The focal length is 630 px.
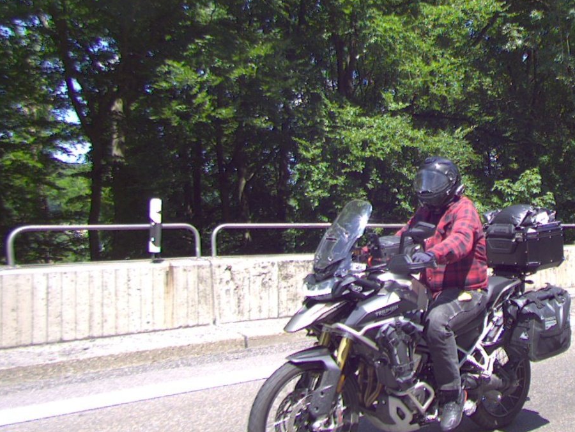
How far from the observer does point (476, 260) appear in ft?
13.0

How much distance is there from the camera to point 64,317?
6.69 m

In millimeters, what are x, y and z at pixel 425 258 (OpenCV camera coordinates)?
(793, 235, 3547)

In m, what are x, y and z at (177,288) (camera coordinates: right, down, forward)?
(-1.15, 0.76, 7.25)

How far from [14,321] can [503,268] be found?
15.3 ft

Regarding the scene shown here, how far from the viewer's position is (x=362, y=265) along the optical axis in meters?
3.61

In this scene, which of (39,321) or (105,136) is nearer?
(39,321)

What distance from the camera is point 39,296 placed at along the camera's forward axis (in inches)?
259

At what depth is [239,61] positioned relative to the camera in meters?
12.2

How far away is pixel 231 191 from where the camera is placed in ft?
80.2

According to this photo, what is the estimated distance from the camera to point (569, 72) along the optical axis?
1667 centimetres

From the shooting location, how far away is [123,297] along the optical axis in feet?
22.8

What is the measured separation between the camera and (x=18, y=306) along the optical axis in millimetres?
6515

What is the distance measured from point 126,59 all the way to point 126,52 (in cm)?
12

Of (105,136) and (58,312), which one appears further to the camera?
(105,136)

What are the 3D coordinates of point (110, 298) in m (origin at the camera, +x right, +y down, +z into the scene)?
(-1.75, 0.80, 6.90)

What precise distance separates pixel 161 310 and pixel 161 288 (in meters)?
0.22

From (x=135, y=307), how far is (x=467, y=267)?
4114mm

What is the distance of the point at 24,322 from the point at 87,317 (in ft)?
1.80

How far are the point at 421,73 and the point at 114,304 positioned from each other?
39.2ft

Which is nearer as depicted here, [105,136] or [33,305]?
[33,305]
